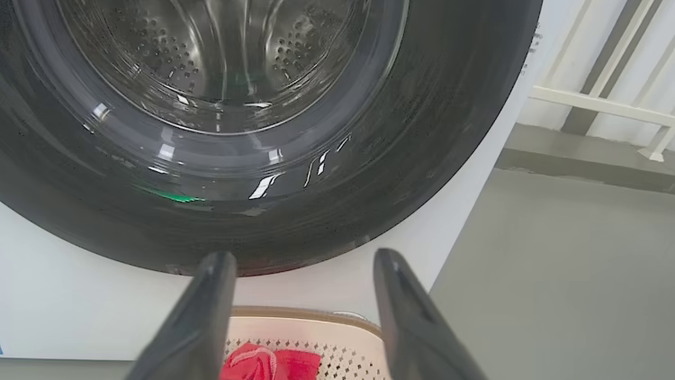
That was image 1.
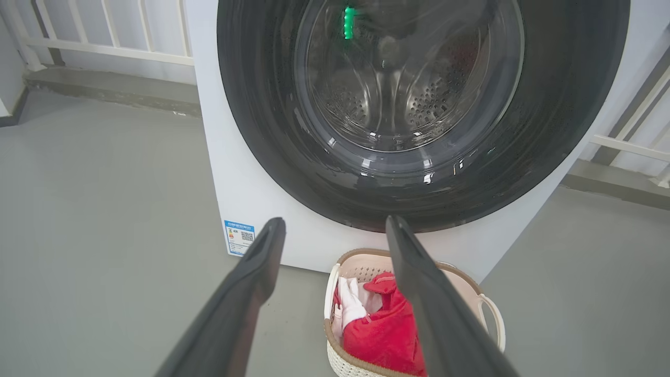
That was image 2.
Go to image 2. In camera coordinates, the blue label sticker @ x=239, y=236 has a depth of 22 inches.
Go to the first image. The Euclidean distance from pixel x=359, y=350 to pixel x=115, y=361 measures 13 inches.
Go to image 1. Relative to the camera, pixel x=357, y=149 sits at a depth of 18 inches.
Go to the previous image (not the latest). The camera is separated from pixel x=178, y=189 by 17 inches.
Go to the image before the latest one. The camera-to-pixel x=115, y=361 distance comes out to 21 inches.
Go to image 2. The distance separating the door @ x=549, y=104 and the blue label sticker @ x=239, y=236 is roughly 23 inches.
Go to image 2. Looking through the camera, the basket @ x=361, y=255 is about 21 inches away.
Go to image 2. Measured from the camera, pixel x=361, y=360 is 16 inches away.
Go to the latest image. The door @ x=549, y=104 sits 13 inches from the camera.
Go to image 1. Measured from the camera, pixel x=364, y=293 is 22 inches away.
